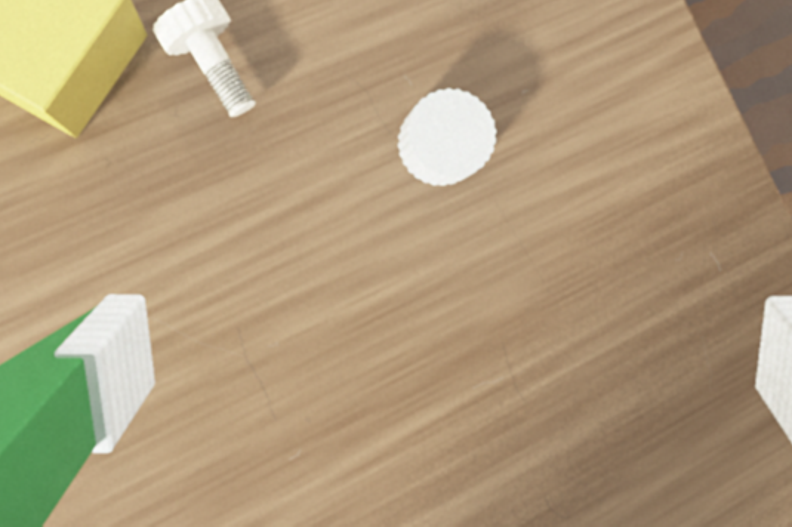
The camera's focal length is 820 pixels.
**sideways offset the block located at x=33, y=27 vs gripper
(Unit: mm)**
left 98 millimeters

**How big a vertical shift, in the tool frame, aims the gripper at the cap located at x=446, y=136? (Unit: mm)**
up 15 millimeters

**how far forward along the tool axis is the cap located at x=446, y=136 relative to the finger tips
(Unit: mm)**
88 millimeters

**How much should the claw move across and up or down to aim at the bolt located at x=199, y=36? (Unit: mm)**
left 68 millimeters, up 42 millimeters

**Is point x=73, y=45 left or right of the robot hand?**
left

**how far forward along the tool axis is the bolt located at x=199, y=36 relative to the finger tips
(Unit: mm)**
89 millimeters

